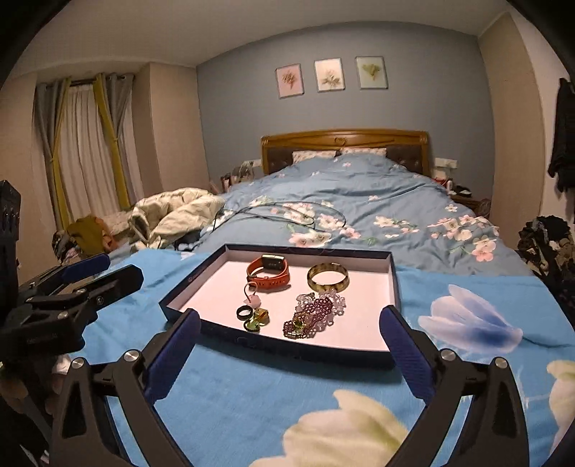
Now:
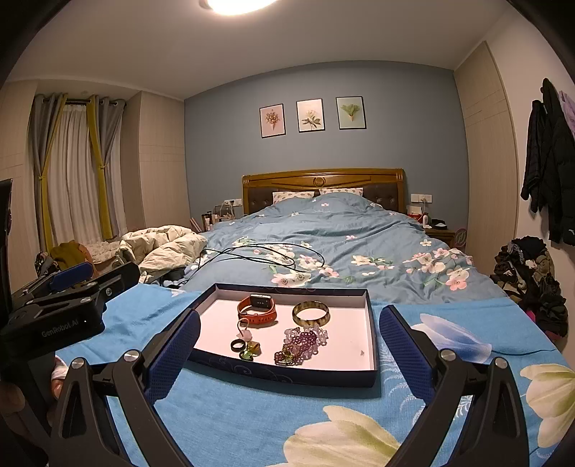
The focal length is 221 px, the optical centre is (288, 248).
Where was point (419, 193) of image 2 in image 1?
[444, 158]
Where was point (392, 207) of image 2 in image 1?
[416, 169]
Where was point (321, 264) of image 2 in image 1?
[342, 224]
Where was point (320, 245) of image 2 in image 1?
[341, 205]
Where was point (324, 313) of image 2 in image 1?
[343, 276]
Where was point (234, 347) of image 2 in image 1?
[240, 314]
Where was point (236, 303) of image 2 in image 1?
[246, 264]
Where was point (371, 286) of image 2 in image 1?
[395, 249]
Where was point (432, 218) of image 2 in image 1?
[456, 184]
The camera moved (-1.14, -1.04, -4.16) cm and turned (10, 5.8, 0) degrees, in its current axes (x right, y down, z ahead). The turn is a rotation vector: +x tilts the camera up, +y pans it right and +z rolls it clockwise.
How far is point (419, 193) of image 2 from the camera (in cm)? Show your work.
Same point in image 1: (444, 158)
Lens distortion: too large to triangulate
Estimated depth ≈ 205.9 cm
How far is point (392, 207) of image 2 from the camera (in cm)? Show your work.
Same point in image 1: (416, 169)
Lens distortion: too large to triangulate
Estimated depth ≈ 208.6 cm
